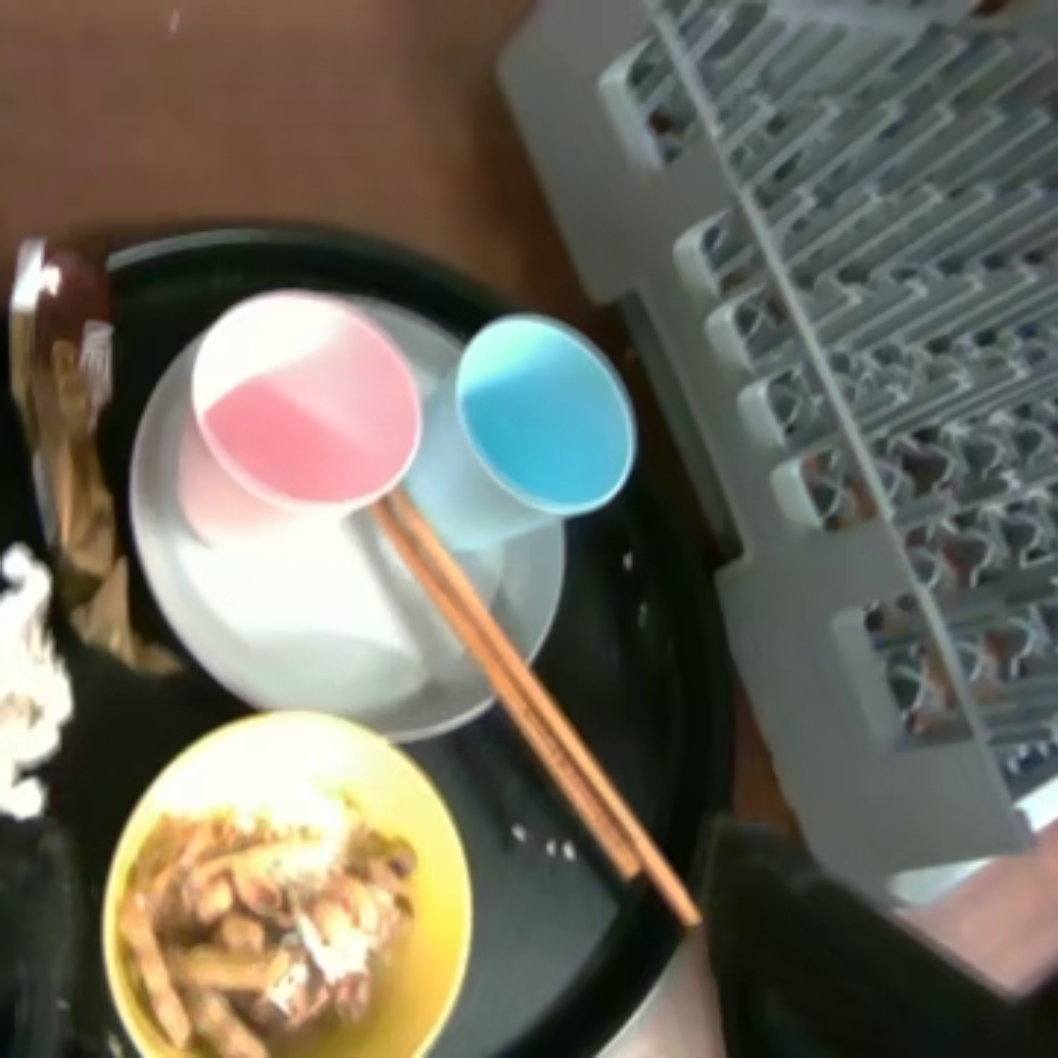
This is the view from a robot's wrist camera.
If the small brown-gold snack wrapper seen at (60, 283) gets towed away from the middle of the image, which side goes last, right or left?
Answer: right
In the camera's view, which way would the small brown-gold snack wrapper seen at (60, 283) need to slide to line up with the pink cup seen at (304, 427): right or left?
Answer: right
